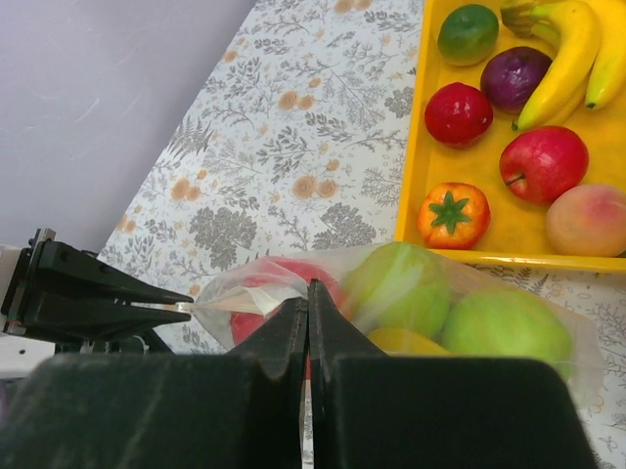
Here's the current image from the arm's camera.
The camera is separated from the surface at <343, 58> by 639 mm.
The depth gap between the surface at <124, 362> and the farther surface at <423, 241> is 420 mm.
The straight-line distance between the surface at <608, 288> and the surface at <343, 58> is 501 mm.
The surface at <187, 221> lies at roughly 699 mm from the camera.
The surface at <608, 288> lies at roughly 376 mm from the camera.
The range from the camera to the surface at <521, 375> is 33 mm.
